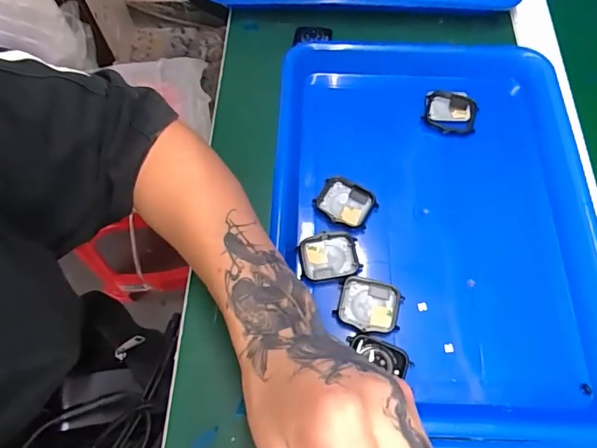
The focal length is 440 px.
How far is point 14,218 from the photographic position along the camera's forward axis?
1.017ft

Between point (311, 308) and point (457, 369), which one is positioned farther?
point (457, 369)

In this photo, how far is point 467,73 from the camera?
419mm

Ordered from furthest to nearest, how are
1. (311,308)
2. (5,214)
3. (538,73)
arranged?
(538,73) → (5,214) → (311,308)

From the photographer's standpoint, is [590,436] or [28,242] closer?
[590,436]

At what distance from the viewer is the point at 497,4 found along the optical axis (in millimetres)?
439

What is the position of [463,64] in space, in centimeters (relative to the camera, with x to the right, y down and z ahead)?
(15.6, -15.0, 41.5)

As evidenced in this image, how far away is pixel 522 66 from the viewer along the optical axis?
1.330 ft

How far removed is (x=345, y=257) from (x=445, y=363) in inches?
4.16

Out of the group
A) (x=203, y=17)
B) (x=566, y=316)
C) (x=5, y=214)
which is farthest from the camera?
(x=203, y=17)

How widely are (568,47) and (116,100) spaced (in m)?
0.788

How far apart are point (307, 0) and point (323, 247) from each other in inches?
9.91

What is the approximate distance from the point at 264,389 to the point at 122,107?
22.7 centimetres

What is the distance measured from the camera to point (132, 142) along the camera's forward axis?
32.4 cm

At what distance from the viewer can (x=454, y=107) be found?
0.406 m

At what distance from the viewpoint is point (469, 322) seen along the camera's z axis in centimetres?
33.7

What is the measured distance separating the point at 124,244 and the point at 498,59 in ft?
2.901

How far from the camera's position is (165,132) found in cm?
32.8

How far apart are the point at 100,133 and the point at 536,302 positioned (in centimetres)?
35.5

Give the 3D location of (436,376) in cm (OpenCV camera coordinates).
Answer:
(9.8, 10.8, 31.6)

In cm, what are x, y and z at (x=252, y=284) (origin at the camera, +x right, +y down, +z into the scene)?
(-2.6, 3.4, 25.1)

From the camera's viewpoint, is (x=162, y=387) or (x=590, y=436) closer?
(x=590, y=436)

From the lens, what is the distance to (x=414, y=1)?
1.422 feet
